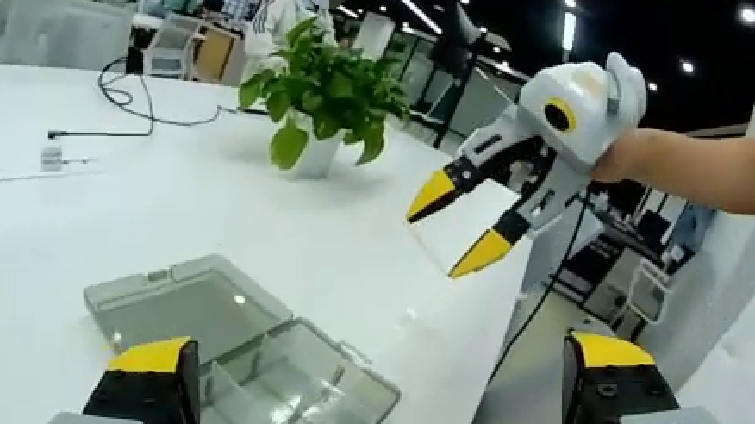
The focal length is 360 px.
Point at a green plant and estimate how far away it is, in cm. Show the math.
Position in the image: (331, 88)
Edges: (272, 162), (366, 58)
Span in the image = sqrt((366 - 272)**2 + (162 - 58)**2) = 140 px
Physical span ~ 27.7 cm
Distance from the camera = focal length * physical span / span in the image = 360 * 27.7 / 140 = 71.2 cm
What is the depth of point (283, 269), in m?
0.443
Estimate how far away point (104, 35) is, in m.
0.837
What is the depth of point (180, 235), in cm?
40.2
